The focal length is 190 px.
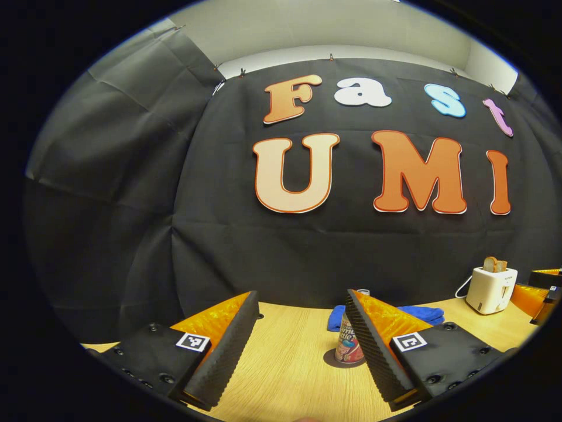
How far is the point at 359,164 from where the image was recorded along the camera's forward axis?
0.59 meters

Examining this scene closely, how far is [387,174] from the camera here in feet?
1.80

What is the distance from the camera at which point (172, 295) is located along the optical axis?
598 millimetres

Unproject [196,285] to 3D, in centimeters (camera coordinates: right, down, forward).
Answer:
(-34.7, 33.2, 64.6)

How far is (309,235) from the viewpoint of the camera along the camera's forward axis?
0.61 m

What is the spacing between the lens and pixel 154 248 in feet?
1.93

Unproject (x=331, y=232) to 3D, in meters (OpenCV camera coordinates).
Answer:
(0.165, 0.079, 0.591)

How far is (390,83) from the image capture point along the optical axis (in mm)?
607

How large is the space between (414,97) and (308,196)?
2.517 ft

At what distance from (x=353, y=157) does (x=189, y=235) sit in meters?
0.70

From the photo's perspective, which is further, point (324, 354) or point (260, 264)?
point (260, 264)

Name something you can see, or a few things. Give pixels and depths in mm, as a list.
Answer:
- bottle (350, 343): 235 mm

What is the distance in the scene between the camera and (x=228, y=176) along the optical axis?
752 mm

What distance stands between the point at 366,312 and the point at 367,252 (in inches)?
20.12

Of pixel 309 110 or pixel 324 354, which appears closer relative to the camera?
pixel 324 354

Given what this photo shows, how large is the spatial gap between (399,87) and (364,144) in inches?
19.84

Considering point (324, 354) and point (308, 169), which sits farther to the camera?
point (308, 169)

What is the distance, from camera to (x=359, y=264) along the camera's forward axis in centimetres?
55.7
